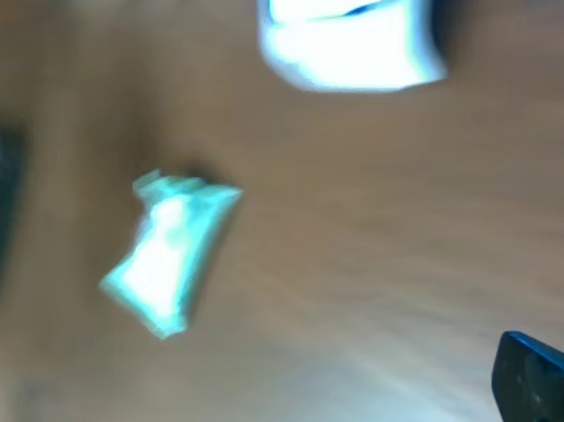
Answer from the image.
Quick one: depth of the teal packet?
[1] 0.200 m [2] 0.094 m [3] 0.422 m
3
Relative to my gripper, is the teal packet on the left or the right?
[1] right [2] left
2
